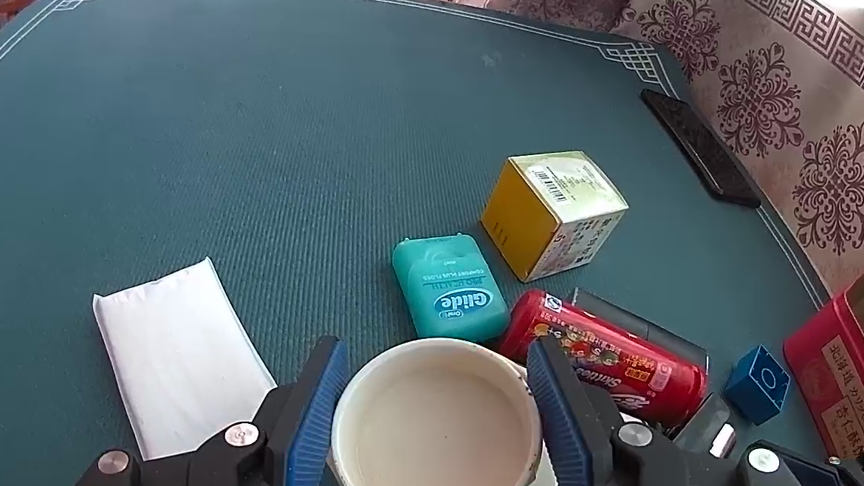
Prompt: I need the white cup at the blue brick near (x=758, y=382). Do I move it left or right in the picture?
Response: Right

Prompt: From the camera's view, to reach the teal floss box near (x=447, y=283), which way must the blue brick near (x=758, y=382) travel horizontally?
Response: Left

Prompt: What horizontal direction, left or right, takes the blue brick near (x=758, y=382) to the yellow carton near (x=549, y=213) in this picture?
Response: Left

Prompt: Tell me whether the white cup has to head closer to the camera or farther from the camera to reach the yellow carton near (x=549, y=213).
Response: Farther

Prompt: Is the 5 centimeters finger gap too small to fit the yellow carton near (x=549, y=213)? Yes or no?
Response: Yes

Prompt: does moving the teal floss box near (x=447, y=283) to the white cup mean bringing it closer to the camera or farther from the camera?
Response: Closer

